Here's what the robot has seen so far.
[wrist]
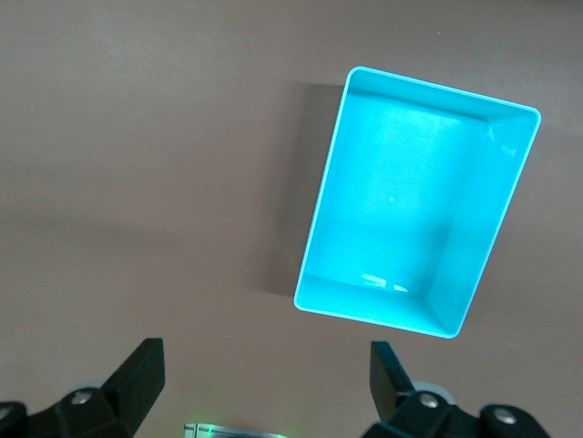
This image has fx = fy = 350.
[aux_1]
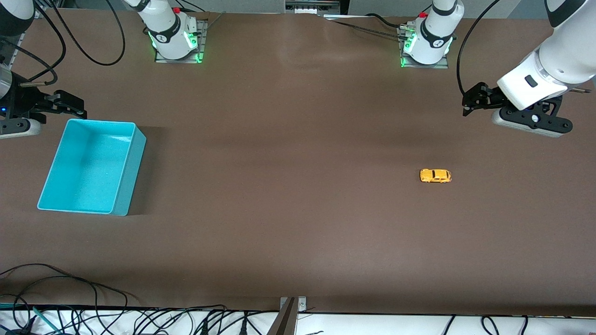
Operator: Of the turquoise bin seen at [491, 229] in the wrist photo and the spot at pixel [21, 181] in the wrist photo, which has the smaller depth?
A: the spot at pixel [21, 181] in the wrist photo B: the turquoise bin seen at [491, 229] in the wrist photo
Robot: B
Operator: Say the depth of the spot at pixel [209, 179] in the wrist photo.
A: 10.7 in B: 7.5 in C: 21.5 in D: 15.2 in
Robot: C
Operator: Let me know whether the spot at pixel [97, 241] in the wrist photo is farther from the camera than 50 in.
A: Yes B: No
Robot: B
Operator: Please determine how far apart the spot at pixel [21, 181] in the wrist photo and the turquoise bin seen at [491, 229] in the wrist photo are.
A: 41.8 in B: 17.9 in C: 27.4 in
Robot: C
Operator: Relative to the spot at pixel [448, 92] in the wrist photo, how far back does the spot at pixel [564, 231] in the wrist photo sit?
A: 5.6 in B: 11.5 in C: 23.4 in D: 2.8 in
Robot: A
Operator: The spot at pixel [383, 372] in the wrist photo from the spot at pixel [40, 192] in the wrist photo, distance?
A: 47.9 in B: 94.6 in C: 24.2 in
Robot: C
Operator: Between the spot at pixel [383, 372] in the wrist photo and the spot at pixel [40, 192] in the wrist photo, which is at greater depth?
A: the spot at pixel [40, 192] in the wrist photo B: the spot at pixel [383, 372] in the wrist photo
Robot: A
